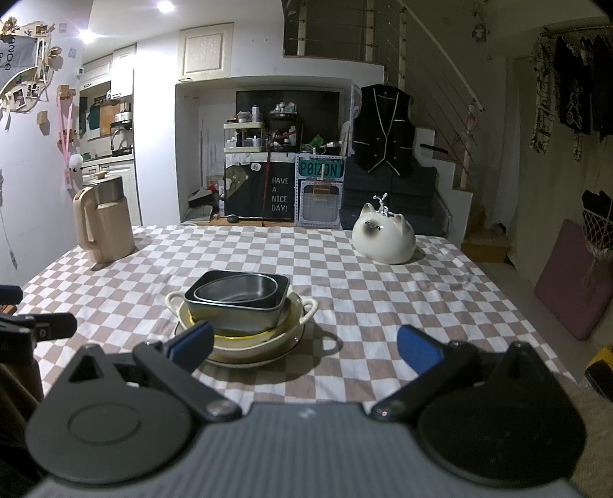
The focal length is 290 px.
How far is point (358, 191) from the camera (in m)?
2.171
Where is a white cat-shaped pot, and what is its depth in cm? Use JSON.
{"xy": [382, 236], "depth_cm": 66.0}
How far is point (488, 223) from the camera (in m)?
2.728
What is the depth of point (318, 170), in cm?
218.2
